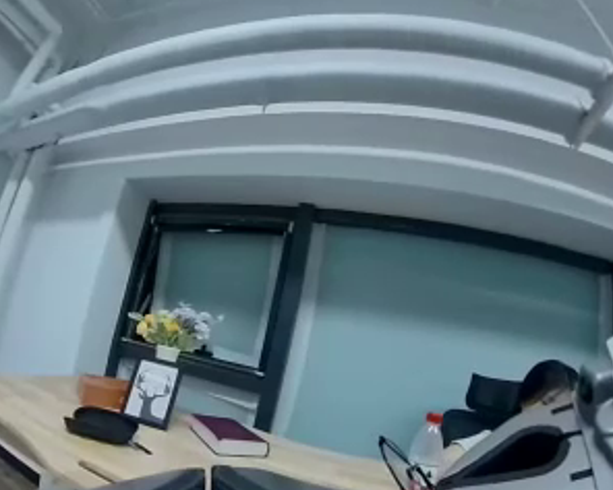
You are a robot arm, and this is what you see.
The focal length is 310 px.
Input: Give the depth of the spot at pixel (21, 307) relative to the camera. Measure in cm. Return JSON.
Output: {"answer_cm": 132}
Input: Which is closest to the camera between the spot at pixel (322, 350) and the case at (102, 420)? Return JSON.
Output: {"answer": "case at (102, 420)"}
Input: What is the depth value of the spot at pixel (400, 234), in cm? Return JSON.
Output: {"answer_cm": 165}
Input: Estimate how far from the lens the spot at pixel (251, 387) is. Measure in cm. Return JSON.
Output: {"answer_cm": 131}
Input: Is the spot at pixel (112, 379) or the spot at pixel (299, 391) the nearer one? Return JSON.
Output: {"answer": "spot at pixel (112, 379)"}
Input: From where this photo was taken, how far away is the spot at pixel (332, 443), in cm? Return JSON.
Output: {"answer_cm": 130}
